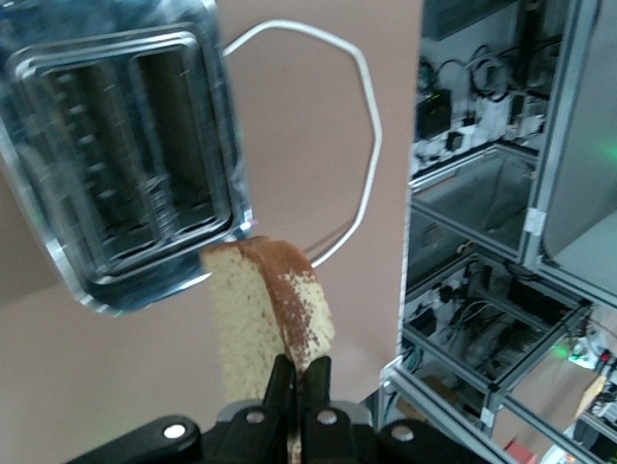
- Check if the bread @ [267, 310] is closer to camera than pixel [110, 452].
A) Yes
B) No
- B
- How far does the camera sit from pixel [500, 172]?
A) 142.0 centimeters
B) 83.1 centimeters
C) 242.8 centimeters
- C
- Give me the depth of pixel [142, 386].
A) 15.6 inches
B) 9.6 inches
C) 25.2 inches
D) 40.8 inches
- C
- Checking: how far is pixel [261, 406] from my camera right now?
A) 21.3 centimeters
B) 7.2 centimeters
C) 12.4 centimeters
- C
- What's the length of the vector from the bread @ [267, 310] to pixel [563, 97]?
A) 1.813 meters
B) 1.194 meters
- B
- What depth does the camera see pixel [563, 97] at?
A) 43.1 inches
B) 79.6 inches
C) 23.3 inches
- A
